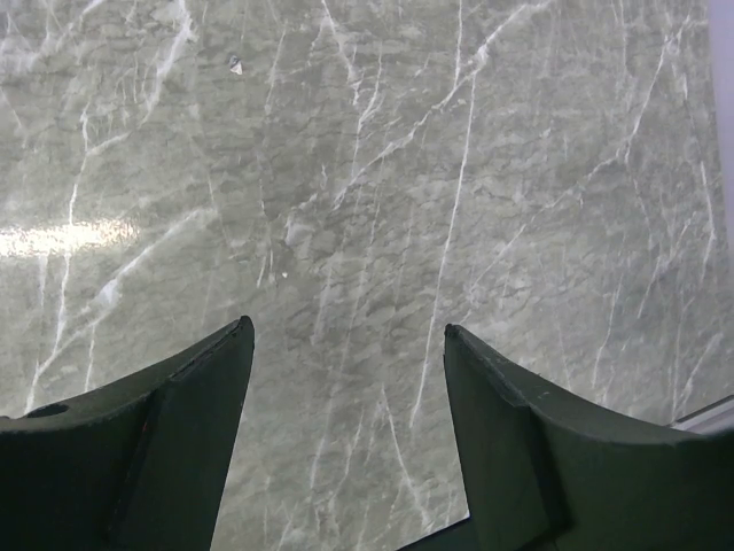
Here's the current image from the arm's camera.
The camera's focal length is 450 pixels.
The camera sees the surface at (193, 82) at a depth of 0.323 m.
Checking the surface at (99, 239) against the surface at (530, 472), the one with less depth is the surface at (530, 472).
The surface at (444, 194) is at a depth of 0.409 m.
